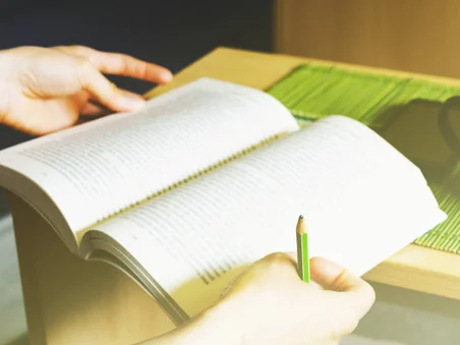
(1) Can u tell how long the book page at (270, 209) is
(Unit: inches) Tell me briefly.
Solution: around 8.9 in
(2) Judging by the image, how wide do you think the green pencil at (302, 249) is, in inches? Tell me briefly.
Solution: Around 0.2 in across.
